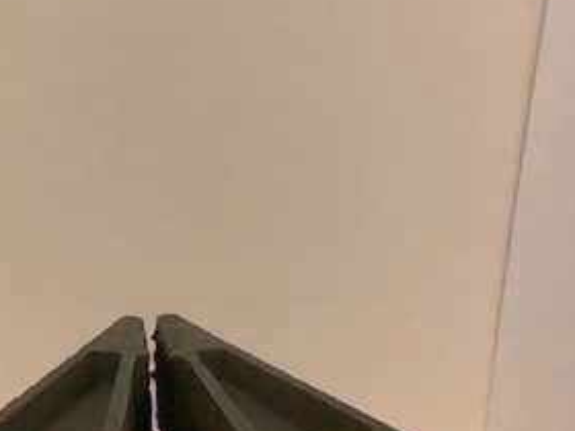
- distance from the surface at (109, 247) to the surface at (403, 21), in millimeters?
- roughly 236mm
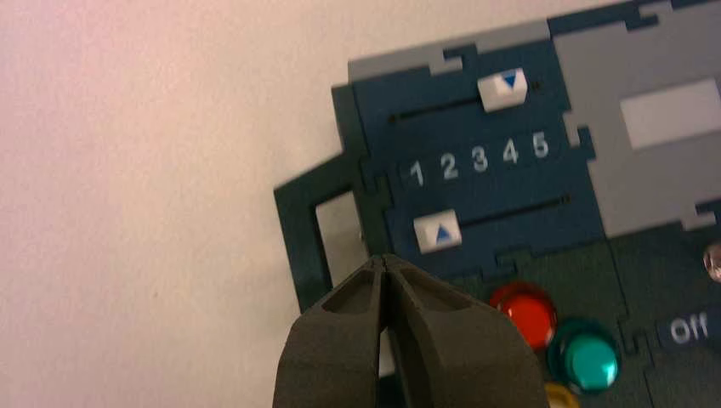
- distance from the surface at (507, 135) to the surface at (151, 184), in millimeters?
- roughly 234mm
